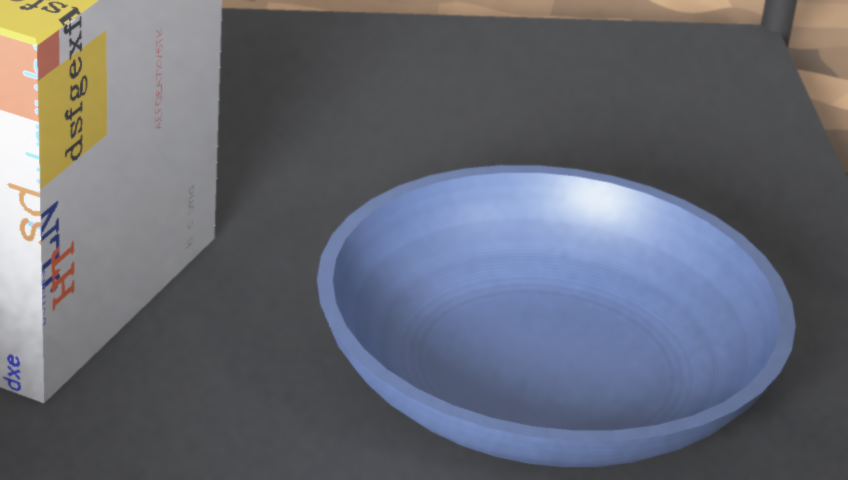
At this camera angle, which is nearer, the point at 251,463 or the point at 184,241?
the point at 251,463

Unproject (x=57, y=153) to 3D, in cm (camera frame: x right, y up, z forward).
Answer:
(-6.5, 1.5, 38.9)

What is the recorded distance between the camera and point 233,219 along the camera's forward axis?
47.3 centimetres

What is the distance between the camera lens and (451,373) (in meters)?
0.426

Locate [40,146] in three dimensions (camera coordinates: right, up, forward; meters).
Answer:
(-0.067, 0.016, 0.383)

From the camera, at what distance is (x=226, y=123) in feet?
1.662

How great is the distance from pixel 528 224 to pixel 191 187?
2.78 inches

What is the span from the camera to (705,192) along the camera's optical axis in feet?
1.633

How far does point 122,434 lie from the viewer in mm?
409

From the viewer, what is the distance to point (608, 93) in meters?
0.533

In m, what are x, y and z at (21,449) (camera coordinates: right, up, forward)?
(-0.074, -0.039, 0.403)

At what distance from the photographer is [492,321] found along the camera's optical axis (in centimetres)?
44.2

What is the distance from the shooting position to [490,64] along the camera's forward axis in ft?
1.772

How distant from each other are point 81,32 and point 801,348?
16.3 cm

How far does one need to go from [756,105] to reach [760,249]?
0.065 metres

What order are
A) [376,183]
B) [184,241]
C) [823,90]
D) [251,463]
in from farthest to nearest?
[823,90] > [376,183] > [184,241] > [251,463]

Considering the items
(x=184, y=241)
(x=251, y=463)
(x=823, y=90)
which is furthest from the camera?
(x=823, y=90)

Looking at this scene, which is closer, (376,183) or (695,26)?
(376,183)

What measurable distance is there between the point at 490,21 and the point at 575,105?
45 mm

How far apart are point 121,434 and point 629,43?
20.2cm

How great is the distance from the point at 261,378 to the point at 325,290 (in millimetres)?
25

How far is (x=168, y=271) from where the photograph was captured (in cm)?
44.8

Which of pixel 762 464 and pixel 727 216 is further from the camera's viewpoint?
pixel 727 216
